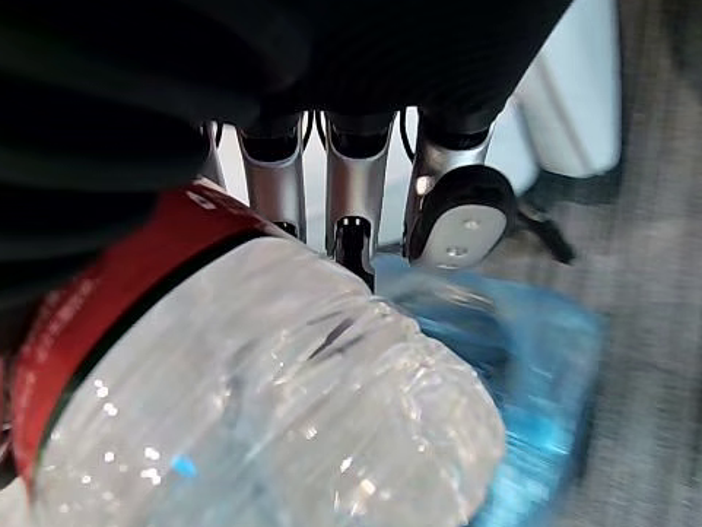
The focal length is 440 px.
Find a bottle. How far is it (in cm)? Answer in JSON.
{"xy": [237, 425], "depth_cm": 7.2}
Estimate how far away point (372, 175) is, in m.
0.125
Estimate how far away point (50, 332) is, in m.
0.075
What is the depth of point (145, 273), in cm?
7.6
